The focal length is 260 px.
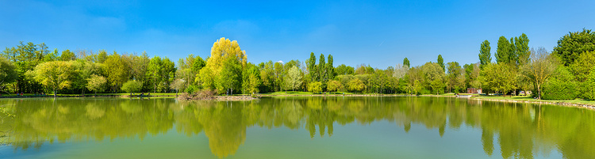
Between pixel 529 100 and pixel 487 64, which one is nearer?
pixel 529 100

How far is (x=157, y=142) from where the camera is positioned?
836 cm

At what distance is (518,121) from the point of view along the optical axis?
13273mm

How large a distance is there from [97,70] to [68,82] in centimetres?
488

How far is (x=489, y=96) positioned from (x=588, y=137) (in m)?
46.0

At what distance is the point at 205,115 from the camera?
53.1 feet

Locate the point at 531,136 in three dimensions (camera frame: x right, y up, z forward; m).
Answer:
(8.36, -2.04, 9.20)

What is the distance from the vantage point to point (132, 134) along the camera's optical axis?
9727 mm

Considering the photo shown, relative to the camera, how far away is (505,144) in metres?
8.09

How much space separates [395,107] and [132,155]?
20.6 m

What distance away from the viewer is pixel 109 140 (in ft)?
28.1

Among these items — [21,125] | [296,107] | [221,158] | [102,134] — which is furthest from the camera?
[296,107]

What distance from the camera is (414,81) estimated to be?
6159 cm

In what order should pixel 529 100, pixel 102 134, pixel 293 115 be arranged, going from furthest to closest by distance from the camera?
pixel 529 100
pixel 293 115
pixel 102 134

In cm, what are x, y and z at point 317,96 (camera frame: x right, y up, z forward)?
(391, -337, 4984)

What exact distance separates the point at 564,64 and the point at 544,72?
634cm

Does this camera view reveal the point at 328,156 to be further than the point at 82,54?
No

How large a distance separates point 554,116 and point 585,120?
6.11 feet

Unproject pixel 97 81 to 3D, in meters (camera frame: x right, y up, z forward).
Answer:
(-31.43, -0.37, 40.47)

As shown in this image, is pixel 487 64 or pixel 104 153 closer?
pixel 104 153

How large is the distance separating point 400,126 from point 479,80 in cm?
4394

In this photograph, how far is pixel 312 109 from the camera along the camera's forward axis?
69.4ft

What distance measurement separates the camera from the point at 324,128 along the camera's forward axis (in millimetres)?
11484
